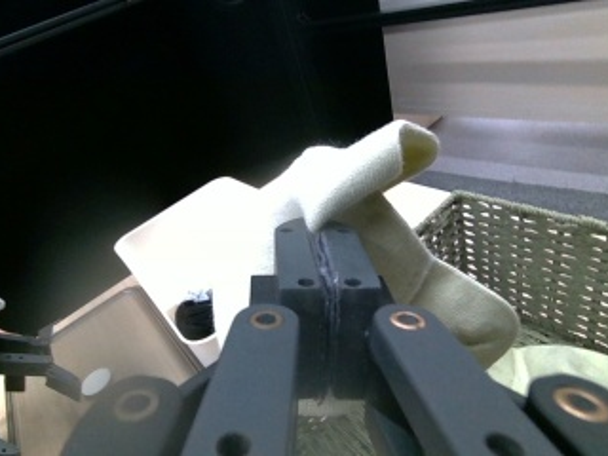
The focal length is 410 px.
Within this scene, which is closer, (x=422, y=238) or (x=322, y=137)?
(x=422, y=238)

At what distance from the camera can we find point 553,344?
0.342 m

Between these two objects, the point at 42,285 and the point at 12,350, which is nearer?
the point at 12,350

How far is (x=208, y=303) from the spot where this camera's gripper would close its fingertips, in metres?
0.307

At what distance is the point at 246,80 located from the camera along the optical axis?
151.6 cm

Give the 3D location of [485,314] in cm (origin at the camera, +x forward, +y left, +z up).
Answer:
(13.0, -5.5, -2.7)

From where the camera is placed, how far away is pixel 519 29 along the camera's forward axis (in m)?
1.316

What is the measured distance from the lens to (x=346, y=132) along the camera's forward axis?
160.2cm

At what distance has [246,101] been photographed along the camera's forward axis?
1.540 metres

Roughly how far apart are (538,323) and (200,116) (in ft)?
4.282

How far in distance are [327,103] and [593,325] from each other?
1.376 m

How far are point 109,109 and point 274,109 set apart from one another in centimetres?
63.0

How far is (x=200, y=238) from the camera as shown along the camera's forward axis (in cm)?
59.9

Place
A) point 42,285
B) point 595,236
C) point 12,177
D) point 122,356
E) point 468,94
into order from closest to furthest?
point 595,236, point 122,356, point 12,177, point 42,285, point 468,94

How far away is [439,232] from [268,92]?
4.468 ft

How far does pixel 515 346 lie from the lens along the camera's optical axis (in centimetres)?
35.0

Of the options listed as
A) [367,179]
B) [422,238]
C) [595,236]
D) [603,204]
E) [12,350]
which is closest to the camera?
[367,179]

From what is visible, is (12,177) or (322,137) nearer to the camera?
(12,177)

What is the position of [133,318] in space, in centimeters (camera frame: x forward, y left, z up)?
(53.8, 22.8, -12.1)

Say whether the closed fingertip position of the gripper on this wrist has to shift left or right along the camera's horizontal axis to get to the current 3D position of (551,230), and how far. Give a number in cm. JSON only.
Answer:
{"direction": "right", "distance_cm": 17.9}

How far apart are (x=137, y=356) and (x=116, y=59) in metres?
1.061

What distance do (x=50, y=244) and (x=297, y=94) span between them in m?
1.033

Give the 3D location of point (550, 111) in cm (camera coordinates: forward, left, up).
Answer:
(140.1, -80.1, 38.3)

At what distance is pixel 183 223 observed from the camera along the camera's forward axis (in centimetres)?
61.2

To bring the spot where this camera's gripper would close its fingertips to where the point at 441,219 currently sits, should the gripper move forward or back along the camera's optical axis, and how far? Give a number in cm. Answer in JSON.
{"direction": "forward", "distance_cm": 23.8}

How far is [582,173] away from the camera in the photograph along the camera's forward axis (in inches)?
59.67

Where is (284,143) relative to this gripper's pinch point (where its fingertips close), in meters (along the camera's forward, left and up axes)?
(1.587, 0.086, 0.355)
